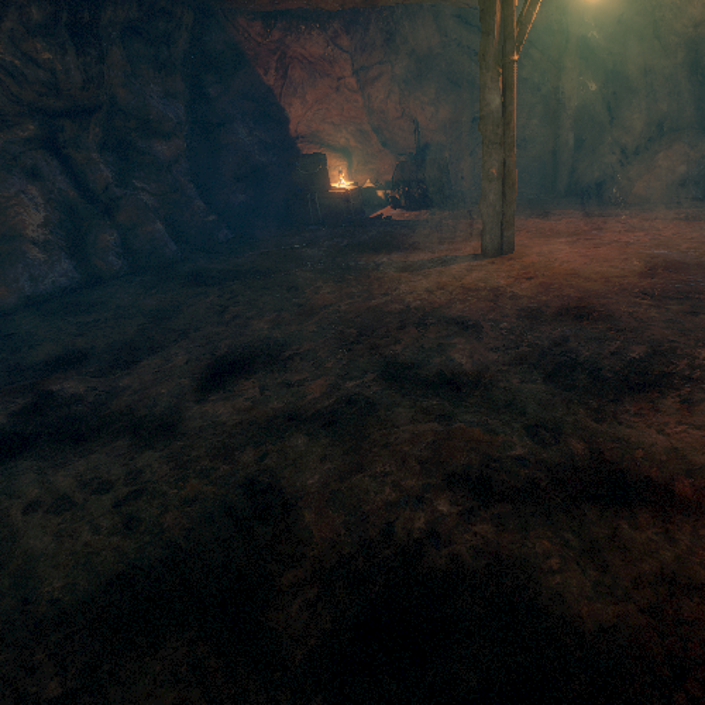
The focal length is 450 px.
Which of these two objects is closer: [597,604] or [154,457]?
[597,604]

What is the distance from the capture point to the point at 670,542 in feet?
8.05

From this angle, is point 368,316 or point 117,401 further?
point 368,316

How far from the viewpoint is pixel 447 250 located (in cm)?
864

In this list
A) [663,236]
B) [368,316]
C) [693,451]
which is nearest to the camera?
[693,451]

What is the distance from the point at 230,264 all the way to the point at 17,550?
7106mm

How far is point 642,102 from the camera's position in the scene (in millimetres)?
10827

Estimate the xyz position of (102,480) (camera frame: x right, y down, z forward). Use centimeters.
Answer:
(-196, 101, 374)

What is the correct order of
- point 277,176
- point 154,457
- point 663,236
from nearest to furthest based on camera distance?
point 154,457, point 663,236, point 277,176

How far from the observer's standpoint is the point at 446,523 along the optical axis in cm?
274

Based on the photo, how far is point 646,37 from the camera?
409 inches

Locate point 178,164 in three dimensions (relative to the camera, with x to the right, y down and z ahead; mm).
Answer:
(-4237, -4651, 11551)

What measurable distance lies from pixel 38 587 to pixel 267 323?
3892mm

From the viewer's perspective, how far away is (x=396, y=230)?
10424mm

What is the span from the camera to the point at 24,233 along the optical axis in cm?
888

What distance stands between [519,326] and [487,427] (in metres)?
2.03

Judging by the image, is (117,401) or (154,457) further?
(117,401)

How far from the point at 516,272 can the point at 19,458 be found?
6.50 m

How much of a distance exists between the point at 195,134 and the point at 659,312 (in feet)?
42.5

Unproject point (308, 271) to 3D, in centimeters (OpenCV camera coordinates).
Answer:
(-73, -140, 788)

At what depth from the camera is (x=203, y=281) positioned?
890 cm

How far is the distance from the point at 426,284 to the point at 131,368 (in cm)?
412

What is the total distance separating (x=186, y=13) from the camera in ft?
33.2
